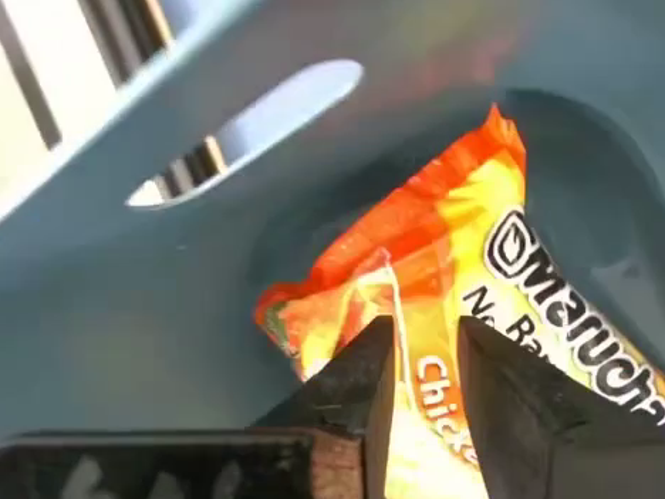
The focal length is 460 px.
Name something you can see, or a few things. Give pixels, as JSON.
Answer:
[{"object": "orange-yellow noodle packet", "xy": [495, 314]}]

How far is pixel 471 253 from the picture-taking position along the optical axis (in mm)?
131

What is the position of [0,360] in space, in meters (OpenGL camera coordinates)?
(-0.080, -0.027, -0.121)

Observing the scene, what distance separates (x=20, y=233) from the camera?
0.101m

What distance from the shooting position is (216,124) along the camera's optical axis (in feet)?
0.303

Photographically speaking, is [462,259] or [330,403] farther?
[462,259]

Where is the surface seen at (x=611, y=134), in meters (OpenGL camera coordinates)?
(0.093, 0.039, -0.144)

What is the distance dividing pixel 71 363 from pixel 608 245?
170 mm

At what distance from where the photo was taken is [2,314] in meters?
0.117

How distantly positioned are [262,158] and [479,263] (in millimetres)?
67

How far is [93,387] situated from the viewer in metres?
0.139

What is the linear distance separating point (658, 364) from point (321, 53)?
158mm

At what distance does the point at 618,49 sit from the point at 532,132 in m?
0.037

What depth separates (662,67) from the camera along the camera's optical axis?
0.135 metres

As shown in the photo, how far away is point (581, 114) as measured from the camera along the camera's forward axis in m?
0.146

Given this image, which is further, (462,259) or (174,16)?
(174,16)

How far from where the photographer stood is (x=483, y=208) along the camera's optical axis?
134 millimetres

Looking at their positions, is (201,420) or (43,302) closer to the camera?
(43,302)
